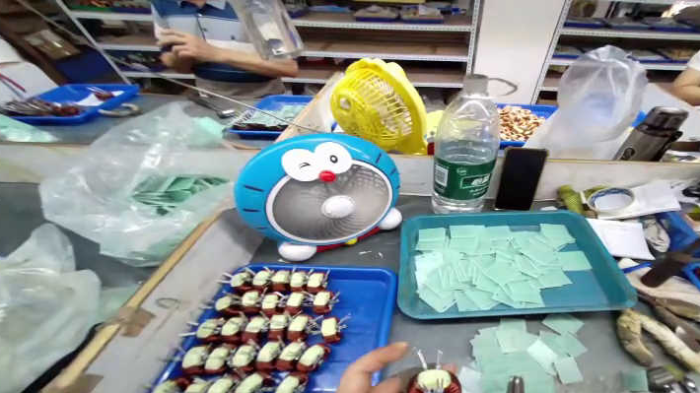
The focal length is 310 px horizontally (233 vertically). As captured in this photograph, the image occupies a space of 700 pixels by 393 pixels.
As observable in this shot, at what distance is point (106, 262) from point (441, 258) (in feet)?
1.969

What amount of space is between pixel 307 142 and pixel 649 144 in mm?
627

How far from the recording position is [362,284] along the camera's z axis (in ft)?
1.608

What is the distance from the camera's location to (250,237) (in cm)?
59.6

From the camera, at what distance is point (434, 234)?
1.777 ft

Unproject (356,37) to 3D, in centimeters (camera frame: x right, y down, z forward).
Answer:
(7.0, -125.6, 208.2)

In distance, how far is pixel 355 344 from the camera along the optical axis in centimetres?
40.5

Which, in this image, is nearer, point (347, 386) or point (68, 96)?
point (347, 386)

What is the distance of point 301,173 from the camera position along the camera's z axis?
43.0cm

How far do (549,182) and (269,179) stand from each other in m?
0.494

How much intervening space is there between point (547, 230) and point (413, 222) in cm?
25.1

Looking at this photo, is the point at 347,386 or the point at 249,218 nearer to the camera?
the point at 347,386

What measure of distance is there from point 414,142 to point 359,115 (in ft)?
0.474

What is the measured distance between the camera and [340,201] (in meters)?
0.479

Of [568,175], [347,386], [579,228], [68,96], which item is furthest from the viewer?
[68,96]

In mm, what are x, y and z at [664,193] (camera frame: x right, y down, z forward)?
(565, -15, 448)

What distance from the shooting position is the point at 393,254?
1.738ft

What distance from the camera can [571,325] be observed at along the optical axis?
1.174ft

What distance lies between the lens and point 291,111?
1.015m

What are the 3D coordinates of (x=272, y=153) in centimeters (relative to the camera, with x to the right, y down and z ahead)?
(-8.7, -6.8, 42.9)

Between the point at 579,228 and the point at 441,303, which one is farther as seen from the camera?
the point at 579,228

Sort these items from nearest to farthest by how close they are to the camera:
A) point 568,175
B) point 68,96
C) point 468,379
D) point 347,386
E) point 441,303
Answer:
point 347,386 < point 468,379 < point 441,303 < point 568,175 < point 68,96

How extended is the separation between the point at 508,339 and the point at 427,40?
2179mm
